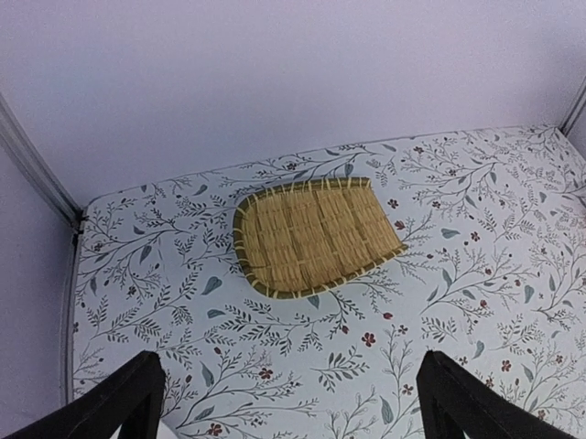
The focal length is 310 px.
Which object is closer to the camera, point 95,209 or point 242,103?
point 242,103

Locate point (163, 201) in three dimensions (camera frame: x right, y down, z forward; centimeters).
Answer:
(-20.4, -2.2, 47.4)

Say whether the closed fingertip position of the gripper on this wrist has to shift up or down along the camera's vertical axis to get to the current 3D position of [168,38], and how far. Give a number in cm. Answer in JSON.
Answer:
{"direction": "up", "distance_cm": 26.8}

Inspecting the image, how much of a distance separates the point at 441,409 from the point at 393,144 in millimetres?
520

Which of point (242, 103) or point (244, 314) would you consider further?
point (242, 103)

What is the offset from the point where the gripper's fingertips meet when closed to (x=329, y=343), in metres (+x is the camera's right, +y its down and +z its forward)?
(0.046, 0.100, 0.253)

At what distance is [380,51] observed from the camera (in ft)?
1.31

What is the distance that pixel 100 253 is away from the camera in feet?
1.38

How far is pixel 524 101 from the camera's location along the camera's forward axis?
529mm

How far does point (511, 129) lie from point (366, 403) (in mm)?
655

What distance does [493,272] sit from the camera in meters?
0.39

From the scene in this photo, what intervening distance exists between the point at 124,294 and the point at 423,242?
429 mm

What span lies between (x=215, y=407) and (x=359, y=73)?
0.49 metres

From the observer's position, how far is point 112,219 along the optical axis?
45.6cm

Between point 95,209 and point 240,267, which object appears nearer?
point 240,267

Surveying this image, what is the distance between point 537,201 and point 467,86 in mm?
252

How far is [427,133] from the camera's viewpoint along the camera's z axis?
558 mm

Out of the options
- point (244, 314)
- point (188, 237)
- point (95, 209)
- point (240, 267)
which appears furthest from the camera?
point (95, 209)

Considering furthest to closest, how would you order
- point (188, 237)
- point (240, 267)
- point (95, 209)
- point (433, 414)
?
point (95, 209) → point (188, 237) → point (240, 267) → point (433, 414)

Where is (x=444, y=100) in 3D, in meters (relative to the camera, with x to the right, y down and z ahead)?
(0.282, -0.210, 0.497)

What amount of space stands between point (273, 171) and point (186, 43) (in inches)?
9.64

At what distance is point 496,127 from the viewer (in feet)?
1.91

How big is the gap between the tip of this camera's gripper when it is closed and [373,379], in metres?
0.28

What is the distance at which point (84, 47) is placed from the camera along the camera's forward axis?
29.0cm

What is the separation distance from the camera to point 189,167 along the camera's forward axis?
1.634 feet

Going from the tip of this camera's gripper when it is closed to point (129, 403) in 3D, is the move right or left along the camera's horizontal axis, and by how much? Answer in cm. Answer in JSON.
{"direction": "left", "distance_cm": 4.7}

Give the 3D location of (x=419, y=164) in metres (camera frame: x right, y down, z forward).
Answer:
(0.227, -0.090, 0.512)
